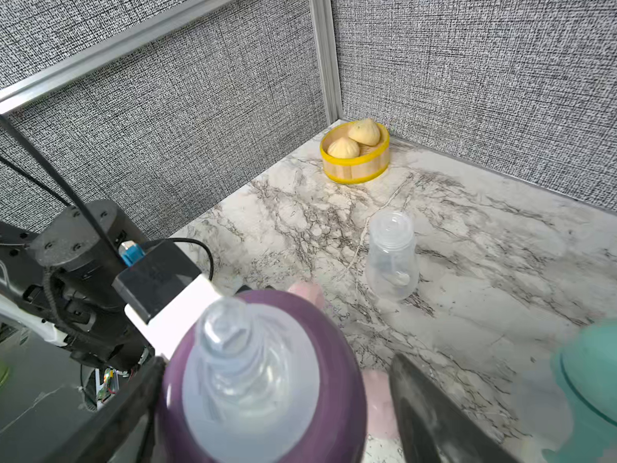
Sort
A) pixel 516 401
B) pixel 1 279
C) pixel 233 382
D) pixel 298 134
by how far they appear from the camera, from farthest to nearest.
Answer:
1. pixel 298 134
2. pixel 516 401
3. pixel 1 279
4. pixel 233 382

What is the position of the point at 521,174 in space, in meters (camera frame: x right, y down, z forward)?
(0.413, -0.105, 0.559)

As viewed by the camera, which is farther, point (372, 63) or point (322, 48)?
point (322, 48)

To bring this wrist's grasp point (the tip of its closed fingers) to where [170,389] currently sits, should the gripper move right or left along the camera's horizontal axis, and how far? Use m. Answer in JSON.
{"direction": "left", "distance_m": 0.030}

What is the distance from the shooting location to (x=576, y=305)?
1.317 feet

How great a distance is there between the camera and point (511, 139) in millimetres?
545

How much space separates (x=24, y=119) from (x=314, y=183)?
628 millimetres

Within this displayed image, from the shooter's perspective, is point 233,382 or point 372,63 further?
point 372,63

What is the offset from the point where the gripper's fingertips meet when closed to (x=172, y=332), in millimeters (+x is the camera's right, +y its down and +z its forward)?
(-46, -10, 6)

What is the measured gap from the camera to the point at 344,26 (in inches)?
27.88

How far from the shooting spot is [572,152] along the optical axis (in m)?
0.485

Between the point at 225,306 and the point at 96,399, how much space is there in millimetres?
564

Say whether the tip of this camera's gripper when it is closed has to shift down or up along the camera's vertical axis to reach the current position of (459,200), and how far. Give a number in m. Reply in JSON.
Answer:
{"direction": "up", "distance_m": 0.107}

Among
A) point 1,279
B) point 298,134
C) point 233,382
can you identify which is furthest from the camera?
point 298,134

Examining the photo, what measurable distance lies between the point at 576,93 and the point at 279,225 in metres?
0.543

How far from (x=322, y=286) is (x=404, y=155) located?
396mm

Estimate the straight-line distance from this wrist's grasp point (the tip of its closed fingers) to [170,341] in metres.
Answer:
0.047

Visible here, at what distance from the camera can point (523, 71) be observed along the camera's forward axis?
479mm

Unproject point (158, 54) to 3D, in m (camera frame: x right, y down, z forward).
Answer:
(-0.336, -0.370, 0.533)

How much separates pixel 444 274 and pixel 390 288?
0.102 m

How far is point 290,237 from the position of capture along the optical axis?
58.4 centimetres

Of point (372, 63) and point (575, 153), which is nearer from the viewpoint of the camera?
point (575, 153)

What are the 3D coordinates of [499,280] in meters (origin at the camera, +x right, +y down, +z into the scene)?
(0.291, 0.069, 0.440)

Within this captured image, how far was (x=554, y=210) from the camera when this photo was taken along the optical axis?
499 mm

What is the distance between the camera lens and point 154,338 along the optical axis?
10.2cm

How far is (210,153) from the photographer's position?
27.65 inches

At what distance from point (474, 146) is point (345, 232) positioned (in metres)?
0.332
